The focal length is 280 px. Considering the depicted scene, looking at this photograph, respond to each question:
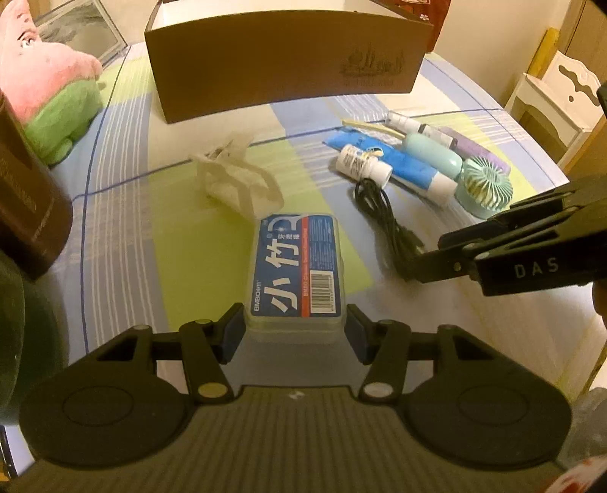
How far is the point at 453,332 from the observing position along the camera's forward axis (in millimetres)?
83

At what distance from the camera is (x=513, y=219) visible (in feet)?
0.511

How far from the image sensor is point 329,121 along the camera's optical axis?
29.9cm

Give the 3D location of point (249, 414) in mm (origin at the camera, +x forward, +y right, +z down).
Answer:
(53, -10, 37)

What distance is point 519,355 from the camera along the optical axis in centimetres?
17.1

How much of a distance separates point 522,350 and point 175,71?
0.416 meters

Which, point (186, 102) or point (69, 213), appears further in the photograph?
point (186, 102)

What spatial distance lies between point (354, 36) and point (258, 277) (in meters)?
0.284

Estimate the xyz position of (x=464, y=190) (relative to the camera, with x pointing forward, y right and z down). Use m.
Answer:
(0.241, 0.166, -0.051)

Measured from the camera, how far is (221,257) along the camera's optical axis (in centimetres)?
20.7

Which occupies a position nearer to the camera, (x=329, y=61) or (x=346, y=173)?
(x=346, y=173)

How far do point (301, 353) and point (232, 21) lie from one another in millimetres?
287

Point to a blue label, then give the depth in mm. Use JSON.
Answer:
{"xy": [296, 273], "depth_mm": 149}

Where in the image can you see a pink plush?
(49, 83)

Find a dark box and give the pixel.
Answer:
(30, 190)

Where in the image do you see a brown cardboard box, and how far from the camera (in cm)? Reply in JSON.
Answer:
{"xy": [285, 65], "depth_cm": 26.7}

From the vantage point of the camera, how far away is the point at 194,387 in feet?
0.200

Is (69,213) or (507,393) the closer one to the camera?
(507,393)

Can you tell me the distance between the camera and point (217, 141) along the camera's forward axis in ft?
0.889

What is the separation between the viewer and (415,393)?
5.6 centimetres

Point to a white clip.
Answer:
(235, 178)

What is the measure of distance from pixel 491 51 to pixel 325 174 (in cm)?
124.8
